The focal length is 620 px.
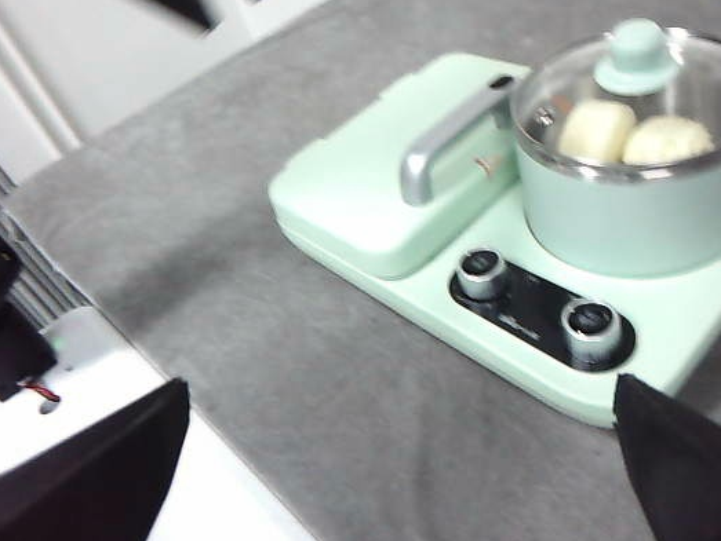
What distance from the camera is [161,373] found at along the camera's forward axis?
1.762 feet

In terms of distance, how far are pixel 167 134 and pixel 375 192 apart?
0.467 meters

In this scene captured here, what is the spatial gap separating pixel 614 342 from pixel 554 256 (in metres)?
0.090

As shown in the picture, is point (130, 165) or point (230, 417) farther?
point (130, 165)

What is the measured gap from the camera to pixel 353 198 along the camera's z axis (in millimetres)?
484

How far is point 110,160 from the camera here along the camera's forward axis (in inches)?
32.65

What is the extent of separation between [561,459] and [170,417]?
0.323 meters

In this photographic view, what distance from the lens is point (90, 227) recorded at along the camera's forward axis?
72.7cm

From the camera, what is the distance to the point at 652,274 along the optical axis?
391 mm

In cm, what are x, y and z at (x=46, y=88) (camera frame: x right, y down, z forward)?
(-70.5, -41.1, 144.1)

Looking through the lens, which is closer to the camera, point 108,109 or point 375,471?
point 375,471

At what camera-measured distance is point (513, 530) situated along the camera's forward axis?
36.3cm

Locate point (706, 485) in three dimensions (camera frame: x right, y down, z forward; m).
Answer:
(0.050, 0.031, 0.089)

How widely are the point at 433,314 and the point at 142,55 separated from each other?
1357 millimetres

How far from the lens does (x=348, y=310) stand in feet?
1.718

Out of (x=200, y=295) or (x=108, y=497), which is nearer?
(x=108, y=497)

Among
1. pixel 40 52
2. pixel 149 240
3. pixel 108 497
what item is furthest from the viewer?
pixel 40 52

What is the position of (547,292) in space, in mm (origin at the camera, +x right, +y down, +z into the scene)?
(124, 15, 405)

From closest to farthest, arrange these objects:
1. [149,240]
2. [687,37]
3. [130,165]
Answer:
[687,37]
[149,240]
[130,165]

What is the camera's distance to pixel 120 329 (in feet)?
1.935

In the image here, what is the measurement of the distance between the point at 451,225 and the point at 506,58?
15.10 inches

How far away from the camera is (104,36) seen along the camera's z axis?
145.5cm

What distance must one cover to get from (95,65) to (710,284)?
1.460 meters
